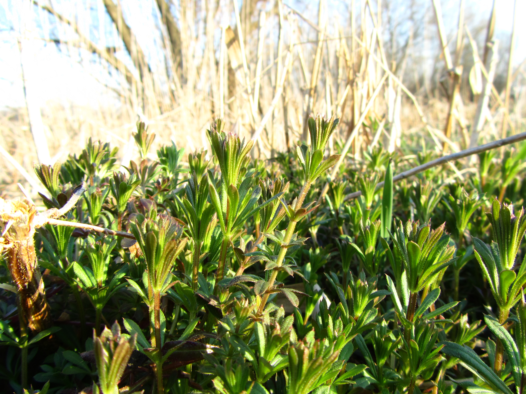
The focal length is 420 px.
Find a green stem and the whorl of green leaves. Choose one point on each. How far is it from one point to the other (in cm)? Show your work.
Green stem: at (283, 246), depth ≈ 19.2 cm
Whorl of green leaves: at (158, 244), depth ≈ 17.9 cm
Offset across the image ≈ 5.5 cm
Depth offset = 19.2 - 17.9 = 1.3 cm
Straight-line distance = √(offset across the image² + depth offset²) = √(5.5² + 1.3²) = 5.7 cm
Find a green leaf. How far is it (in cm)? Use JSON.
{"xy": [507, 347], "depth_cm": 19.9}
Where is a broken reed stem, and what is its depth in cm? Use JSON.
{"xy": [353, 134], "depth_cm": 40.9}
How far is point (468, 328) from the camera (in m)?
0.233
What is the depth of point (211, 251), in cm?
24.4
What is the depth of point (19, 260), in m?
0.214
